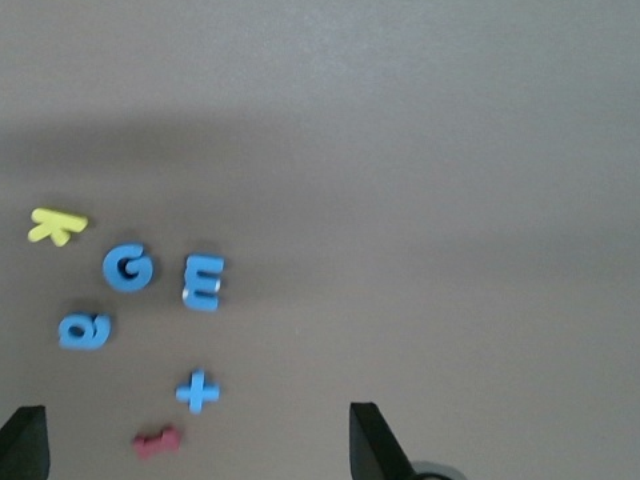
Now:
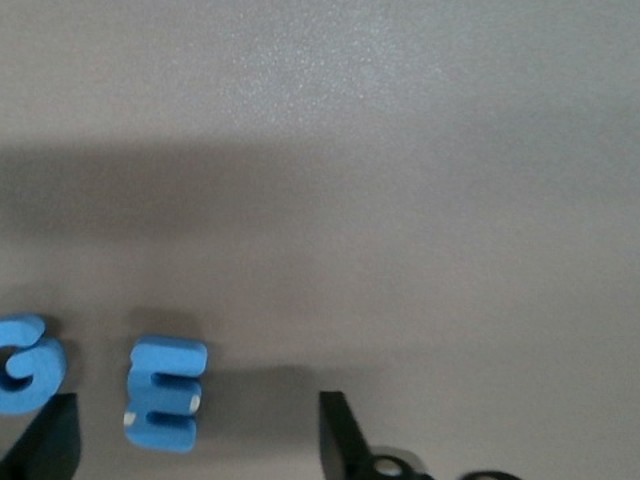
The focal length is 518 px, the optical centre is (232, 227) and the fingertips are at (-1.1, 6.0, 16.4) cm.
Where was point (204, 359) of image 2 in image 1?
[222, 264]
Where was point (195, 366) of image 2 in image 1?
[218, 268]
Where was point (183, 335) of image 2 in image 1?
[212, 252]
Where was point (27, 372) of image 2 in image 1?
[135, 270]
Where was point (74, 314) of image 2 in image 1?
[158, 242]
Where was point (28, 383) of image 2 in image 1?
[136, 276]
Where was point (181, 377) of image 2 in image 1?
[211, 273]
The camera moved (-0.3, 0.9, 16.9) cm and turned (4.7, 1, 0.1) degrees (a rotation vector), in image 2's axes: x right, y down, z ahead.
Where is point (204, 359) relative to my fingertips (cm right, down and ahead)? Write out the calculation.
Match in image 1: (222, 264)
Lens distortion: small
With the camera's turn undone = (222, 264) rotated by (-4.7, -1, -0.1) degrees = (213, 307)
Disparity in y = 307 - 359 = -52 px
Pixels from centre = 307 - 227 = 80 px
Depth = (focal length * move down - pixels from centre * move ahead) / disparity = (518 * 0.9 - 80 * 16.9) / (-52) = (466.2 - 1352) / (-52) = -885.8 / (-52) = 17.0 cm
Right of the camera = (x - centre x) * depth / focal length = (204 - 232) * 17.0 / 518 = -0.9 cm
Down from the camera = (y - centre y) * depth / focal length = (359 - 227) * 17.0 / 518 = 4.3 cm
From the fingertips = (right, down, depth) - fingertips = (-0.9, 4.3, 17.0) - (-1.1, 6.0, 16.4) = (0.2, -1.7, 0.6) cm
Between the fingers? maybe
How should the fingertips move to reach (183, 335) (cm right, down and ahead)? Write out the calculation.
Match in image 1: (212, 252)
Lens distortion: small
With the camera's turn undone = (212, 252) rotated by (-4.7, -1, -0.1) degrees = (203, 295)
Disparity in y = 295 - 335 = -40 px
Pixels from centre = 295 - 227 = 68 px
Depth = (focal length * move down - pixels from centre * move ahead) / disparity = (518 * 0.9 - 68 * 16.9) / (-40) = (466.2 - 1149.2) / (-40) = -683 / (-40) = 17.1 cm
Right of the camera = (x - centre x) * depth / focal length = (183 - 232) * 17.1 / 518 = -1.6 cm
Down from the camera = (y - centre y) * depth / focal length = (335 - 227) * 17.1 / 518 = 3.6 cm
From the fingertips = (right, down, depth) - fingertips = (-1.6, 3.6, 17.1) - (-1.1, 6.0, 16.4) = (-0.5, -2.4, 0.7) cm
Between the fingers? no
